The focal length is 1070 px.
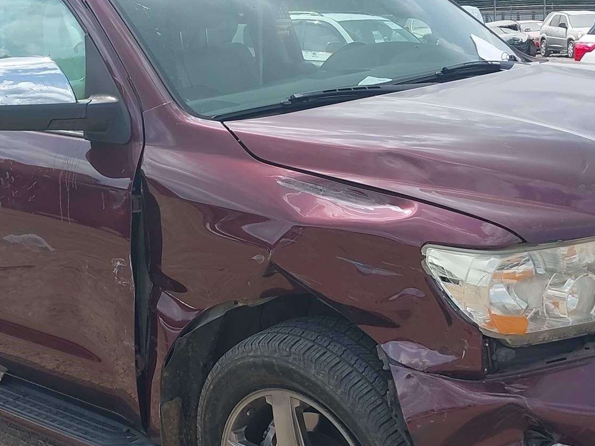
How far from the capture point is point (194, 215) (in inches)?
120

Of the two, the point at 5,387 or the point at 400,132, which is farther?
the point at 5,387

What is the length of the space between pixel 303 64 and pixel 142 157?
0.69 m

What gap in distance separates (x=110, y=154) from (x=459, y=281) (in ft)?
4.14

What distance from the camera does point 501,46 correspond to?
170 inches

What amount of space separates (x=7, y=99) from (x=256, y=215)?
36.2 inches

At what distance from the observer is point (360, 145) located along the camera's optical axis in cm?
286

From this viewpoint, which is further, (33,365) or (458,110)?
(33,365)

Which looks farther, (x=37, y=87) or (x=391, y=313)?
(x=37, y=87)

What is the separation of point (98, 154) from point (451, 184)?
3.91 feet

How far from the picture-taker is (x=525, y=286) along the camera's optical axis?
251cm

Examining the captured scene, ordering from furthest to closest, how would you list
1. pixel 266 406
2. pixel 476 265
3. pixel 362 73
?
pixel 362 73, pixel 266 406, pixel 476 265

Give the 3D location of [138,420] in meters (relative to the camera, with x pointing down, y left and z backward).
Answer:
(0.63, 0.51, -3.38)

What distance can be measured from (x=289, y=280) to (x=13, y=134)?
127cm

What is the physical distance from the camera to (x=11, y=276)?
12.1 ft

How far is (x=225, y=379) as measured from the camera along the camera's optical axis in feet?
9.87

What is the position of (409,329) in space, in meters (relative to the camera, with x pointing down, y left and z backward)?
(0.26, -0.27, -2.61)

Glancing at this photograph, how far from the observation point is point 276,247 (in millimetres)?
2835

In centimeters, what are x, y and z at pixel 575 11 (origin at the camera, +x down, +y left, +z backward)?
(-719, -946, -3710)

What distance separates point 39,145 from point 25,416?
3.08 feet

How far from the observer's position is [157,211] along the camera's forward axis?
3.15 m

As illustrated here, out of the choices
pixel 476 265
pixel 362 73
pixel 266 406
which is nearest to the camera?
pixel 476 265

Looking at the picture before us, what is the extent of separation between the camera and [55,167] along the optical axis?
3.42 metres
